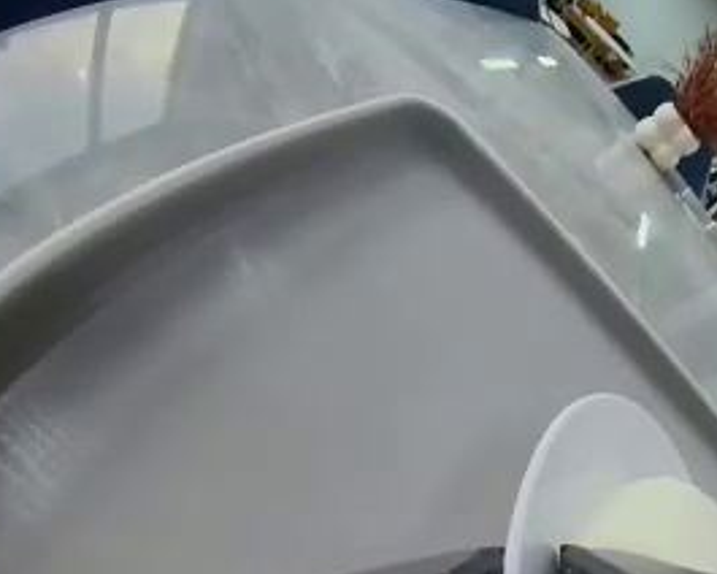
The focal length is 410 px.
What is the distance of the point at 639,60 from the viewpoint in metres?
4.91

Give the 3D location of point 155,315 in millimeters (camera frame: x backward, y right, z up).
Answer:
(-108, -51, -6)

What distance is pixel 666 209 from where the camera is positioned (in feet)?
1.40

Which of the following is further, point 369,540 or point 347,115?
point 347,115

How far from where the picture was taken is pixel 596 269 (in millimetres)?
183

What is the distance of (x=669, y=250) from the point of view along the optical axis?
34.7 cm

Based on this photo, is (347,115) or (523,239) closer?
(347,115)

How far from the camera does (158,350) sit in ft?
0.34

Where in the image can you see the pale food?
(685,529)

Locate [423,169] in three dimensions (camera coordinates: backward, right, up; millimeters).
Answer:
(-185, 27, 53)

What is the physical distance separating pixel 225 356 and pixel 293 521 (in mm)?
44

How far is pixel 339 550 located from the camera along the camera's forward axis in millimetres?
94

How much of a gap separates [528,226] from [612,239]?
147 mm

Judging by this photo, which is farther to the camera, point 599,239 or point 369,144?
point 599,239

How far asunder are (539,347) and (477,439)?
5.6 centimetres

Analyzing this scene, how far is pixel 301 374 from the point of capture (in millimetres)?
117

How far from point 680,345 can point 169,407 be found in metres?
0.33

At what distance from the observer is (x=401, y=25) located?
29.9 centimetres
